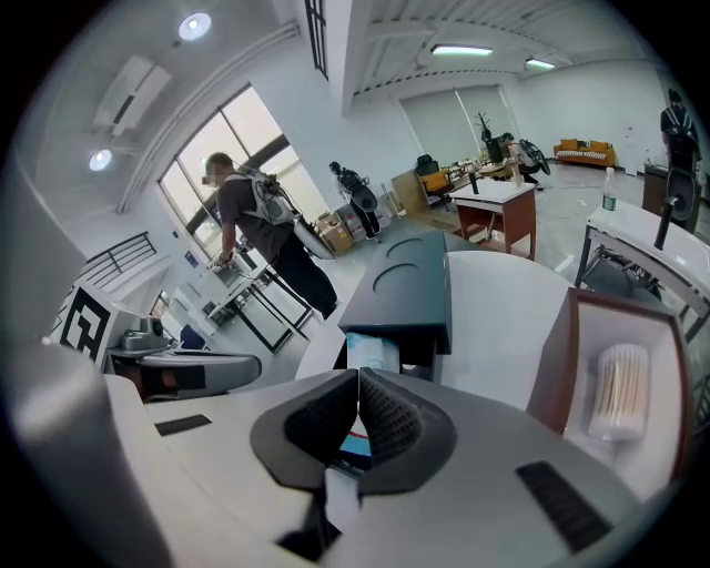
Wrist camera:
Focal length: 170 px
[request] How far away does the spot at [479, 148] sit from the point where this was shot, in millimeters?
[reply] 3097 millimeters, roughly.
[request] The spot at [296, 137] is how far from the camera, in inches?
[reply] 108.0 inches or so.
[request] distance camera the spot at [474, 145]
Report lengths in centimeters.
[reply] I'd estimate 309.1 centimeters.
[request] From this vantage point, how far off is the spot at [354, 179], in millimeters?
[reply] That's 2367 millimeters.
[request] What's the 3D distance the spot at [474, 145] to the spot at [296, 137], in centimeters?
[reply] It's about 437.0 centimeters.
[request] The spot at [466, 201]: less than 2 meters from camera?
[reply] Yes
